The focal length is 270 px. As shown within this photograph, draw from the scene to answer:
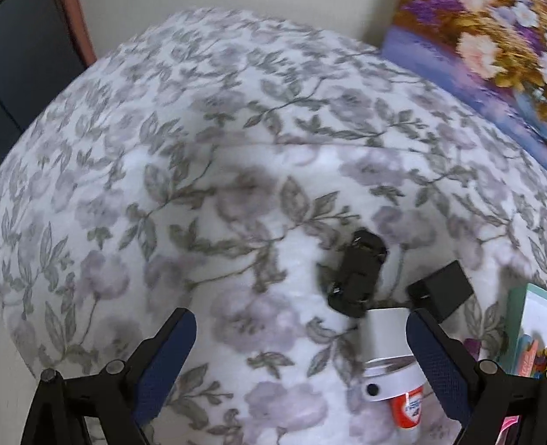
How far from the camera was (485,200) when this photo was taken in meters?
0.250

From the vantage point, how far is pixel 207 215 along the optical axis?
24.3 centimetres

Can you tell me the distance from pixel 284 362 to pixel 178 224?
0.504ft

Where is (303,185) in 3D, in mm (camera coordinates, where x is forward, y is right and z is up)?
(256, 29, 36)

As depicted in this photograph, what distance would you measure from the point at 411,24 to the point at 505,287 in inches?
15.68

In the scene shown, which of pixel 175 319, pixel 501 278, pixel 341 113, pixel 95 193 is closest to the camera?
pixel 175 319

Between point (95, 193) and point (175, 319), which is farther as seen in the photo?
point (95, 193)

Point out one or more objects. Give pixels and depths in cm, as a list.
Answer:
- floral bench (213, 207): 24.7 cm

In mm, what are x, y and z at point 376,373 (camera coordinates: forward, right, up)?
(166, 75, -112)

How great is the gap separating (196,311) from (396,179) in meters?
0.234

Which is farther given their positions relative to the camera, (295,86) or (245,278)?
(295,86)

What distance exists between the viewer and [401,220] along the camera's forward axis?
24.0cm

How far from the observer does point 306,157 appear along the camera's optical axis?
0.261m

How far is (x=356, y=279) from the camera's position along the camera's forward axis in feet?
0.633

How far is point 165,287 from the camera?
0.216 meters

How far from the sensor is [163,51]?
0.380 m

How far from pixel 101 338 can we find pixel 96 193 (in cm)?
15.8

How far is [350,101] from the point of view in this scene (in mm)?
310
